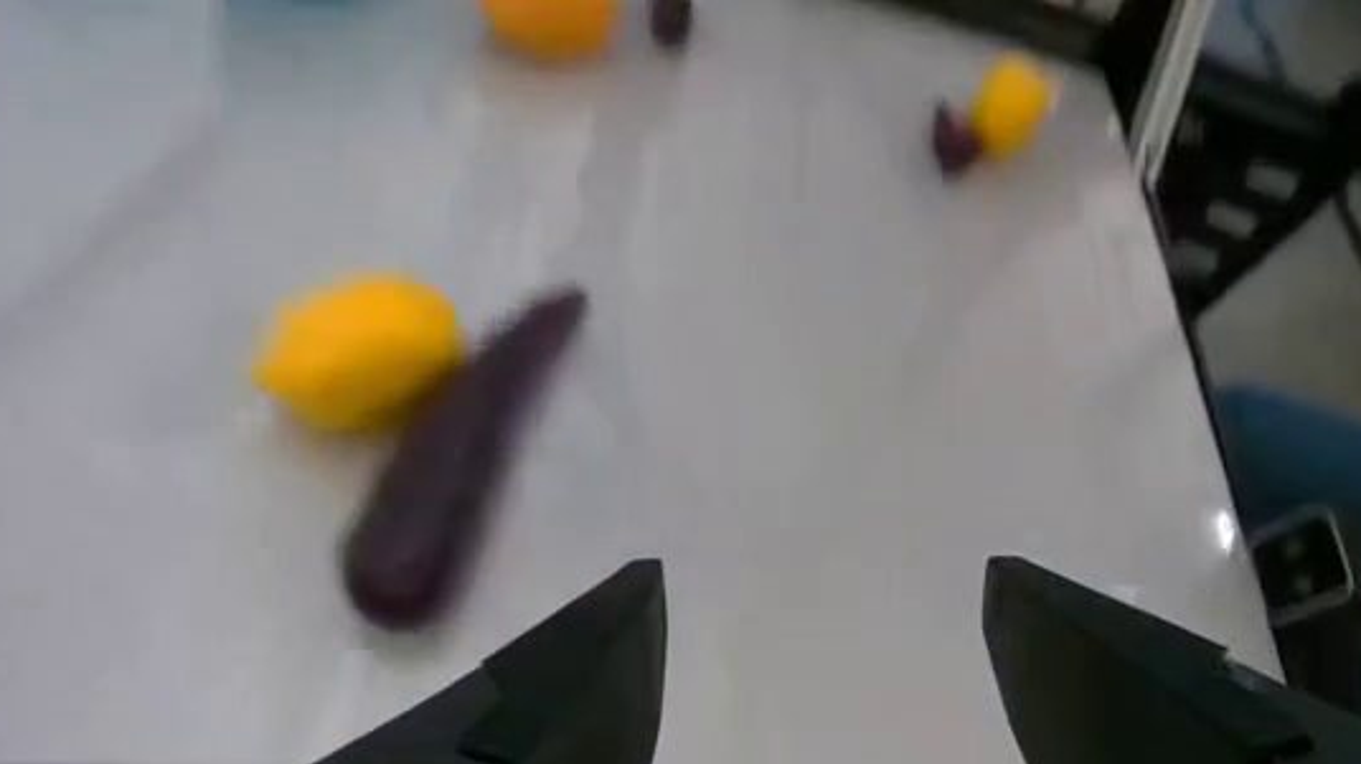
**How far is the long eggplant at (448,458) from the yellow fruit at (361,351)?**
~4.8 centimeters.

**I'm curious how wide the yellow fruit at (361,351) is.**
~6.1 centimeters.

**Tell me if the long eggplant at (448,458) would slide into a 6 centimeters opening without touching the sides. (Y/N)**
Y.

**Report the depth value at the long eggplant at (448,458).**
~26.3 centimeters.

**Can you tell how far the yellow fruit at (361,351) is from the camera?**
~27.0 centimeters.

